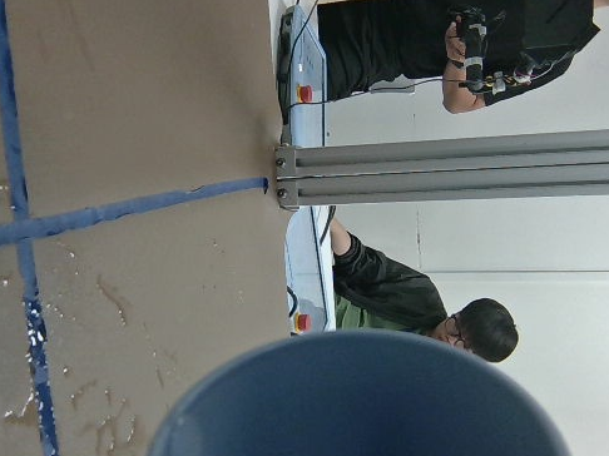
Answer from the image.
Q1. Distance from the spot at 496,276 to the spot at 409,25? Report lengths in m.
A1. 1.326 m

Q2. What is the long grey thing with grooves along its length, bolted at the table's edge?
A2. A metal extrusion post

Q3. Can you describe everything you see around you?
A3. The view is turned sideways, showing a brown tabletop marked with strips of blue tape and dotted with wet-looking spots. A grooved grey metal post stands at the table's edge, and a dark bluish rounded object fills the bottom of the view. Beyond the table are two people in dark clothing, pale blue-and-white equipment with red buttons, and a white wall.

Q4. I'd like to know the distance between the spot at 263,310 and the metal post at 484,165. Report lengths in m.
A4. 0.259 m

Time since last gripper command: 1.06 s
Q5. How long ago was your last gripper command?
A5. My last gripper command was 1.06 s ago.

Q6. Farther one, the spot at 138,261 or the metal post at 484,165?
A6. The metal post at 484,165

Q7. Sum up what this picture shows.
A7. A sideways view of a brown table with blue tape lines and a metal post, with two people in dark clothing beyond it.

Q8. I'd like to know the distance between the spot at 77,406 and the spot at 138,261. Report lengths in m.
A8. 0.096 m

